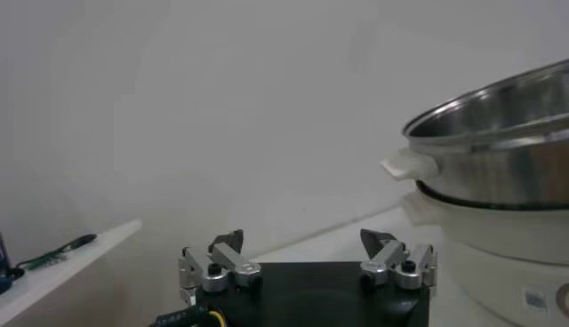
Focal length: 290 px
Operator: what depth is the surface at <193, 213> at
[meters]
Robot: 0.714 m
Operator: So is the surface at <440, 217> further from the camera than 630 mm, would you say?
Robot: no
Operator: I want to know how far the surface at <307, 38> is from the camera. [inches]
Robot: 24.5 in
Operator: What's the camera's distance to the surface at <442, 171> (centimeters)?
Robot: 29.9 cm
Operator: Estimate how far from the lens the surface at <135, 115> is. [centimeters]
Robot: 65.9 cm
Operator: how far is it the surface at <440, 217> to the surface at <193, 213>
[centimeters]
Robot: 56.2 cm
